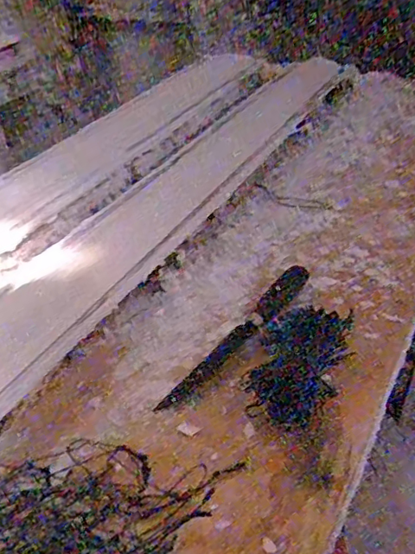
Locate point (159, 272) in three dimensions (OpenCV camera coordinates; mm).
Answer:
(-62, -4, 695)

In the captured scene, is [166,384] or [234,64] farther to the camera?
[234,64]

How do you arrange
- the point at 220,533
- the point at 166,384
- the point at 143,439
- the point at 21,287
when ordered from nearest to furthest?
the point at 220,533 < the point at 143,439 < the point at 166,384 < the point at 21,287

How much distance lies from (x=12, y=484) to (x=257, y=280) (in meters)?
0.392

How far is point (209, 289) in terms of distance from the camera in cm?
68.5

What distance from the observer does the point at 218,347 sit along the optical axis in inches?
23.16

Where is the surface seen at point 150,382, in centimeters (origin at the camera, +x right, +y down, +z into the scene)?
(-6.0, 11.2, 55.2)

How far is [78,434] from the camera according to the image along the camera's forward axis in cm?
47.9

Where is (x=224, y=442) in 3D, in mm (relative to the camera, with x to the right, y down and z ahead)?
(15, 151, 467)

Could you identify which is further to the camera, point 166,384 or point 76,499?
point 166,384

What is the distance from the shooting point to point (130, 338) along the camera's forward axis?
607 mm

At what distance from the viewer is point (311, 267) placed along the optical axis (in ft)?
2.432

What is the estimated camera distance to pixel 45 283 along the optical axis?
635mm

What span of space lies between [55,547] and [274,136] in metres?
0.849

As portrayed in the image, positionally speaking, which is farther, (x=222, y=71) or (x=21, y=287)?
(x=222, y=71)

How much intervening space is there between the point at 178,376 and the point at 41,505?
0.195 meters

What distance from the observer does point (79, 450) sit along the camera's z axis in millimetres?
460

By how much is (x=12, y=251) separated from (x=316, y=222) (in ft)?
1.468

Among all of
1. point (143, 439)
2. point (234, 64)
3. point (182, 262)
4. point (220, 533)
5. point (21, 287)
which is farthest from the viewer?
point (234, 64)

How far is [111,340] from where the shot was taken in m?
0.602

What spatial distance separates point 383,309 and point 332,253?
149 mm

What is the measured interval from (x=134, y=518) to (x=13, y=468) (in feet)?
0.398

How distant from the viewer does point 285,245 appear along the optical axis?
77.1 centimetres
